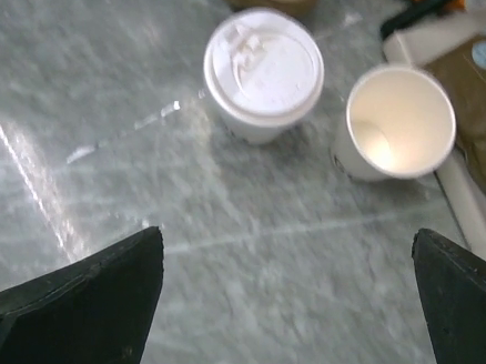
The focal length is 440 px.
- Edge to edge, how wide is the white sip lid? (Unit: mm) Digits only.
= 86
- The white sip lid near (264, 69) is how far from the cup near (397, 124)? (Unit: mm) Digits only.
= 152
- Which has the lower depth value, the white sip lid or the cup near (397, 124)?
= white sip lid
